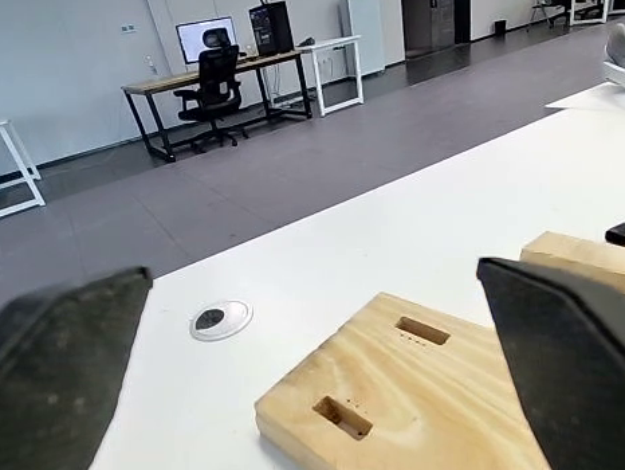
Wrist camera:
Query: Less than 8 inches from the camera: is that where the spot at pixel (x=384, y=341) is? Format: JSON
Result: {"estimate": false}
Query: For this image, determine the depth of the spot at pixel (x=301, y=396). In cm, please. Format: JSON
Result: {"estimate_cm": 24}
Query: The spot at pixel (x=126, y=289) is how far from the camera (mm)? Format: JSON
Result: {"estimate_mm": 83}
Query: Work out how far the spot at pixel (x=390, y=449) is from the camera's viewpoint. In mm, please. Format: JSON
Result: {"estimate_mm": 201}
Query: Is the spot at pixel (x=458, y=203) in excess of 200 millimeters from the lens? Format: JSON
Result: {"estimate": true}
